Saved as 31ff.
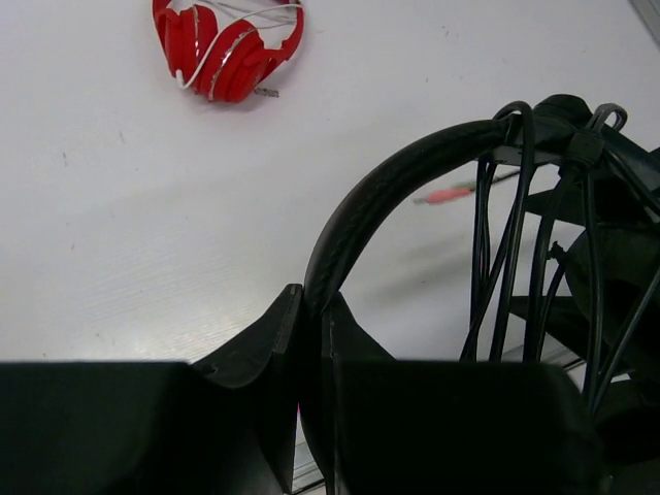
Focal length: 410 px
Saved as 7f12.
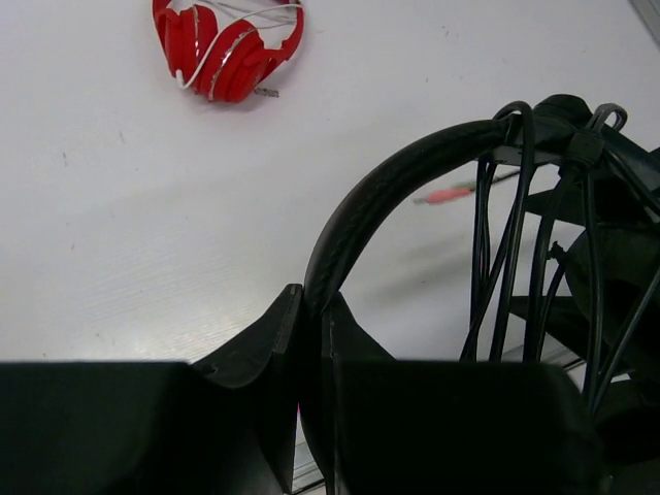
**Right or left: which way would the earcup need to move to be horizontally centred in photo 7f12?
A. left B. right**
B

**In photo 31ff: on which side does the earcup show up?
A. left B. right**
A

